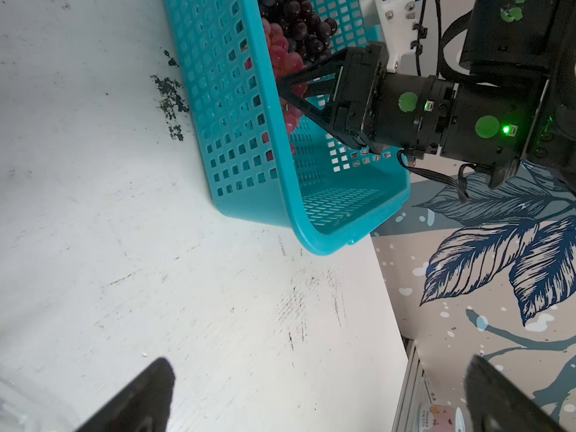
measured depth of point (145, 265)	20.8 cm.
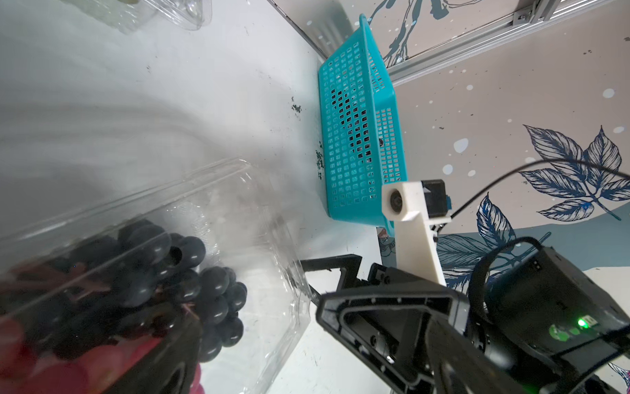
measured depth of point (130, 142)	15.4 cm.
